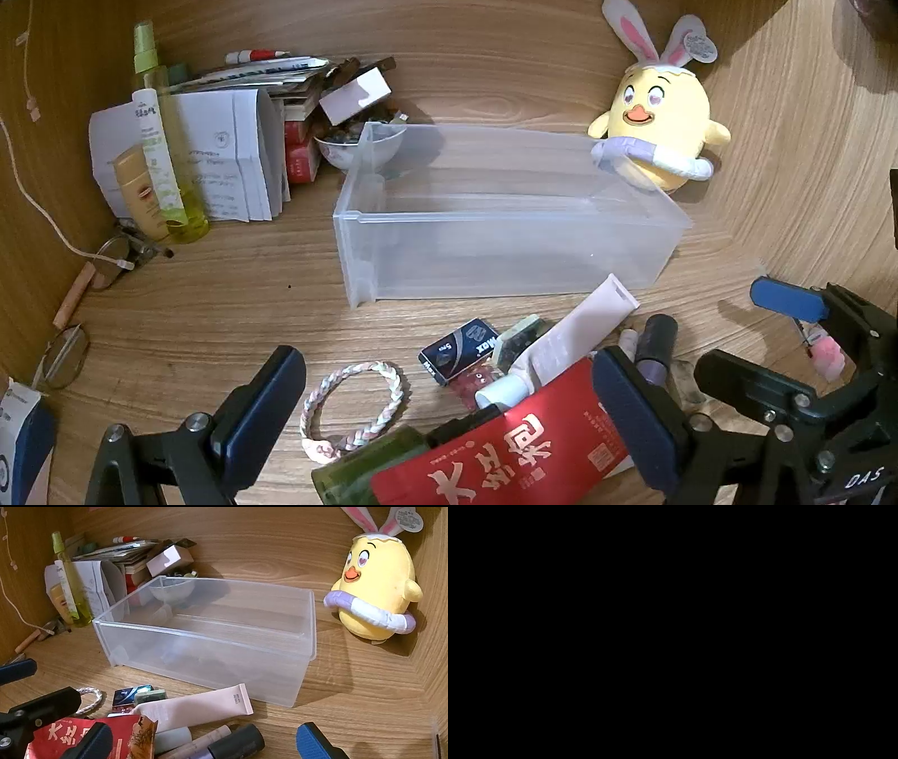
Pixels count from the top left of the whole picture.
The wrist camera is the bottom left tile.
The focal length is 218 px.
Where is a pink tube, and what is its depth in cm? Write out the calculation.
Location: (197, 705)
Opposite edges: (188, 695), (194, 726)
Span in the image = sqrt((194 - 188)^2 + (726 - 695)^2) = 32 px
Actual span ≈ 3.0 cm
Depth = focal length * actual span / span in the image = 218 * 3.0 / 32 = 20.4 cm
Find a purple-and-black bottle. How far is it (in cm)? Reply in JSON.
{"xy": [211, 758], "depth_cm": 16.1}
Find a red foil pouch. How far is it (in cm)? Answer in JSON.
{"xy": [123, 747], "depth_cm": 15.2}
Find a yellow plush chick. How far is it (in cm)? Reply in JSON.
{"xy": [377, 592], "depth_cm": 21.5}
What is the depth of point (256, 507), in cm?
32.5
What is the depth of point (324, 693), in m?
0.225
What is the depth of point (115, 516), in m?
0.410
